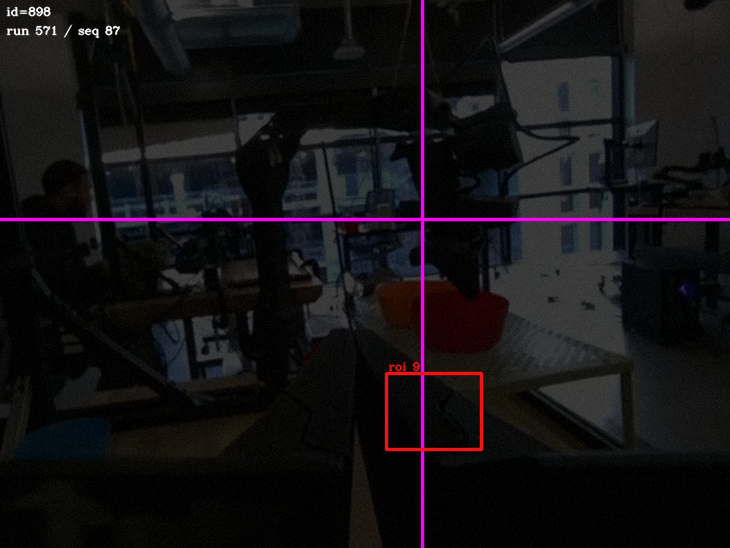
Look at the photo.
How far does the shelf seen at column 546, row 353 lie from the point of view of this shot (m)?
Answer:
0.56 metres
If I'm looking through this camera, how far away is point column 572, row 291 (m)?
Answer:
4.88 metres
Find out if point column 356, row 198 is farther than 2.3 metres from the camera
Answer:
yes
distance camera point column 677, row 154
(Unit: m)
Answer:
4.80 metres
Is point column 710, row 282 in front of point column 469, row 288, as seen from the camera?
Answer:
no
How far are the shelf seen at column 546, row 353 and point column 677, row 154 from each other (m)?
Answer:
5.14 metres
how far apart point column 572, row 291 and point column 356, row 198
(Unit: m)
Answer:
2.22 metres
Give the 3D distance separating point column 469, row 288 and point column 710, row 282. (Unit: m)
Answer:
3.89 metres
